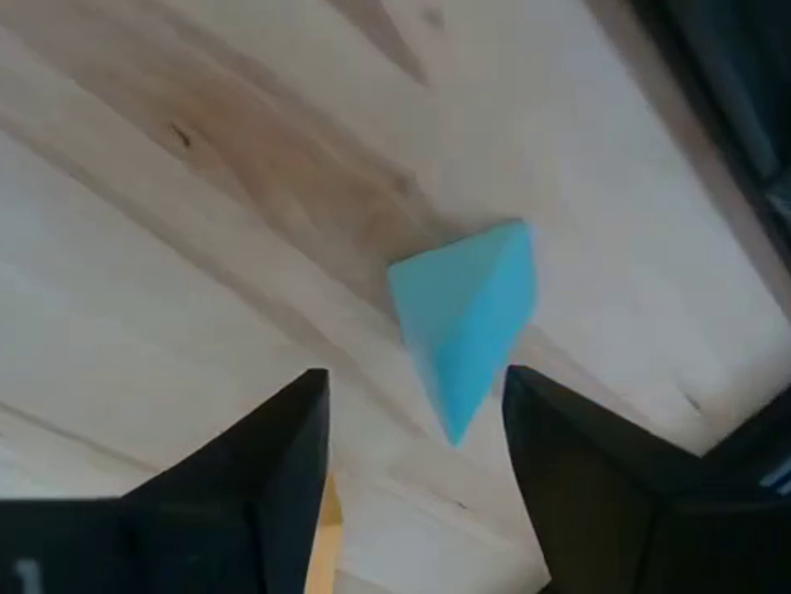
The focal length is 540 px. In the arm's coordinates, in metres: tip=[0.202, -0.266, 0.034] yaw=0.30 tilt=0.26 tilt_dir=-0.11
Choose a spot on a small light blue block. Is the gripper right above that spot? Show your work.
Small light blue block: at (463, 286)
Where the gripper would land: (361, 293)
Error right in the image ≈ 0.025 m
Error up in the image ≈ 0.005 m
Image right, in the arm's axes = (cos(yaw), sin(yaw)) = (cos(0.30), sin(0.30)) = (0.955, 0.296)
Image up, in the arm's axes = (-sin(yaw), cos(yaw)) = (-0.296, 0.955)
Move = error right × image right + error up × image up = 0.025 × (0.955, 0.296) + 0.005 × (-0.296, 0.955) = (0.022, 0.012) m
Target = tip + move = (0.202, -0.266) + (0.022, 0.012) = (0.224, -0.254) m
Distance to move = √(0.022² + 0.012²) = 0.025 m
Lined up (within 0.02 m)? 0.025 ≥ 0.02, so no
